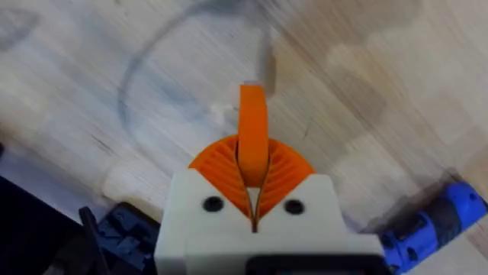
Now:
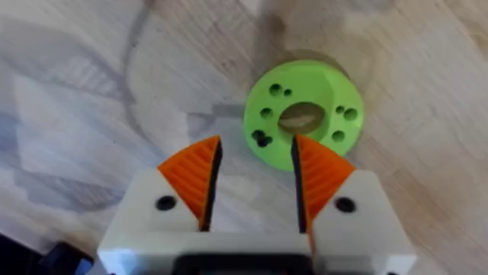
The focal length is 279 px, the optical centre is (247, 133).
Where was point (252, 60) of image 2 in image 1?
out of view
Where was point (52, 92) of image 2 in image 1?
out of view
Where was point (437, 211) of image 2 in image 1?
[380, 75]
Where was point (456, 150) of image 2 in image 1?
out of view
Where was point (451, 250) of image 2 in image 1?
[399, 131]
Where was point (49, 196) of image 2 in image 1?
out of view
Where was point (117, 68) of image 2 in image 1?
out of view
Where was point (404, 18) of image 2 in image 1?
out of view
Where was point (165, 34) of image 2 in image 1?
out of view
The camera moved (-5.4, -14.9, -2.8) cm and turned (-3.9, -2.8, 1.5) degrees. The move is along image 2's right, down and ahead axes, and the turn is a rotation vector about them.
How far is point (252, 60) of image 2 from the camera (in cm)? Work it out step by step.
In image 1: out of view, so can't triangulate
Depth by eye: about 20.8 cm
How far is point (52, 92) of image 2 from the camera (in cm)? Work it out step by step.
In image 1: out of view, so can't triangulate
Depth by eye: about 22.6 cm
